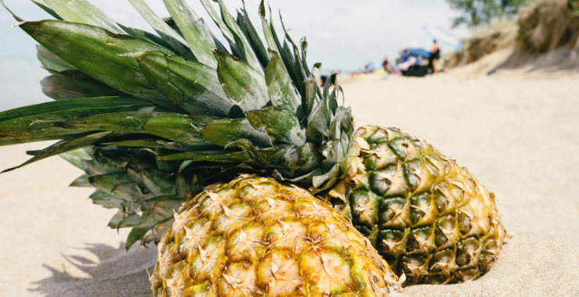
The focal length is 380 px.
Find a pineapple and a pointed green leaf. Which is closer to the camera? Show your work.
Pineapple: at (419, 209), depth ≈ 29.9 cm
Pointed green leaf: at (100, 55), depth ≈ 26.5 cm
Comparison: 26.5 < 29.9
Answer: pointed green leaf
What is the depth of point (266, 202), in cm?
27.5
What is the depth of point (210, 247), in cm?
26.7
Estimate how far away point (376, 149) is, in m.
0.310
